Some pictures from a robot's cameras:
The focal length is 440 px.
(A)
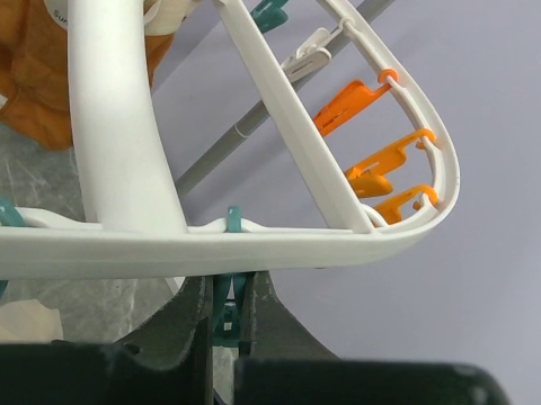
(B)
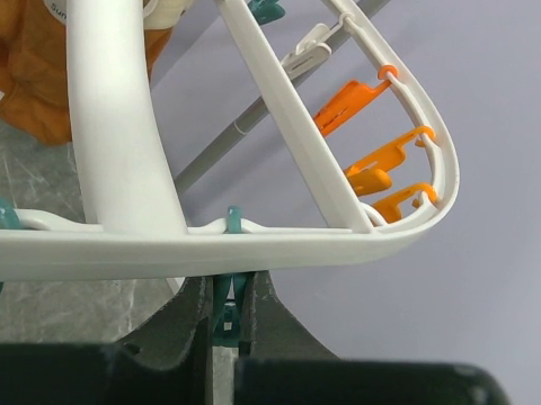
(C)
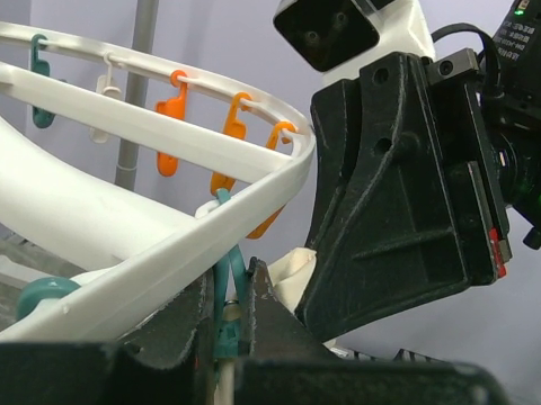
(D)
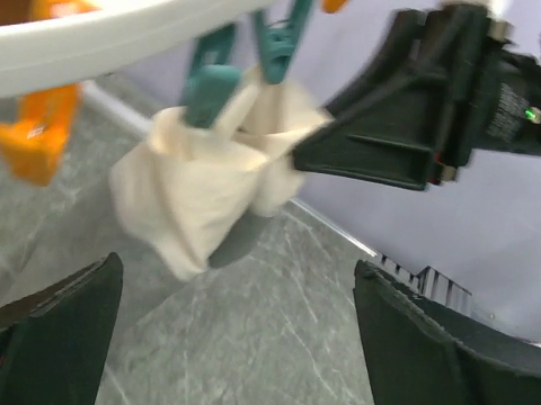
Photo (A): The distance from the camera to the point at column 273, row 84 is 227 mm.
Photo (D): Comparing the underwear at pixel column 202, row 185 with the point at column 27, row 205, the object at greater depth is the point at column 27, row 205.
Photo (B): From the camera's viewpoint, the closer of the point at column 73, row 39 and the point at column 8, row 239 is the point at column 8, row 239.
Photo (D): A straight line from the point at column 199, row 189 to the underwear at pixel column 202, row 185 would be 3 mm long.
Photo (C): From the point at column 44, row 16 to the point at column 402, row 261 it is 650 mm.
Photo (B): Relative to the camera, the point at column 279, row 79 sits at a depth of 211 mm.
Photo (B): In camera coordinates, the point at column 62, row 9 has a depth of 329 mm.
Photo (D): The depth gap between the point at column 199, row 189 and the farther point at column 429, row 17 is 44 mm.
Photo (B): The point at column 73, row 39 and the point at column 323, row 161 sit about 105 mm from each other.
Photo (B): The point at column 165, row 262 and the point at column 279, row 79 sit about 122 mm from each other.
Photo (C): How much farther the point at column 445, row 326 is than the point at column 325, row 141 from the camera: 541 mm.
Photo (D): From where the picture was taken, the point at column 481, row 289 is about 784 mm away.
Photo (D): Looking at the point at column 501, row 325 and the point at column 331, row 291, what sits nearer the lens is the point at column 331, row 291.
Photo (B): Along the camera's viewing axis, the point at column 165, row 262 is 121 mm out.
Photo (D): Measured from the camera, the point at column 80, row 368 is 112 mm away.
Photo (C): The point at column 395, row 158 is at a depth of 178 mm.
